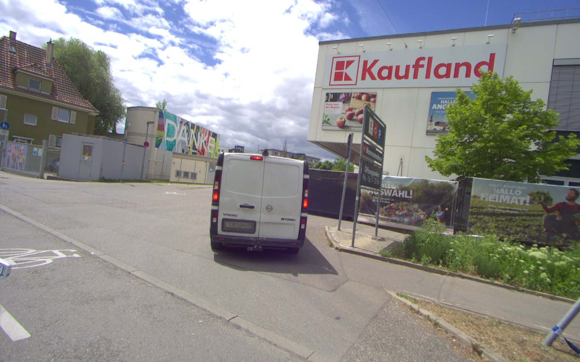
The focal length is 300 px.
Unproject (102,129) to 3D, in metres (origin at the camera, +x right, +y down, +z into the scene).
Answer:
(-32.05, -9.73, 50.69)

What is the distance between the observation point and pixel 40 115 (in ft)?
96.6

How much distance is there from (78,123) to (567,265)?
1551 inches

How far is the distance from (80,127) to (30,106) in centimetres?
435

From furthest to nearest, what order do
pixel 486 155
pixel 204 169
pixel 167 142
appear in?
1. pixel 167 142
2. pixel 204 169
3. pixel 486 155

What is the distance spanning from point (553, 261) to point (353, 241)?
3.98m

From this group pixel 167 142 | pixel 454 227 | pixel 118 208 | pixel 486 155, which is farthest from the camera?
pixel 167 142

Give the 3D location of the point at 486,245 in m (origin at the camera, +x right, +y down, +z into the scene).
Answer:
(4.04, 1.13, 6.17)

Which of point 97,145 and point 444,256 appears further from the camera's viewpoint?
point 97,145

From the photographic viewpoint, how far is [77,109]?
104 feet

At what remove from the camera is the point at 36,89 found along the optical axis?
32.8 m

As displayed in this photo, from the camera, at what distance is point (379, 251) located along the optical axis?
6.98 m

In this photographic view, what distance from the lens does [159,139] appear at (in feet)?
151

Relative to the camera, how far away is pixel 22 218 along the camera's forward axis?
7005 millimetres

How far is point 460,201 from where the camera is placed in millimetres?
10474

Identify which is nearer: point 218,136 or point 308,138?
point 308,138

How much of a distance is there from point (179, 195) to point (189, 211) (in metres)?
5.06

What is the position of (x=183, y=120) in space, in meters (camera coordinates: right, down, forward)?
(-18.61, -11.49, 51.58)

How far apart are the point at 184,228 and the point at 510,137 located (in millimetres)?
10880

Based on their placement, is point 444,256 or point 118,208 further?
point 118,208

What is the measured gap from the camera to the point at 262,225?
5.40 metres

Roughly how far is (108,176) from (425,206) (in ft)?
60.4

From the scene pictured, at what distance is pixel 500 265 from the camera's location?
5.69 m
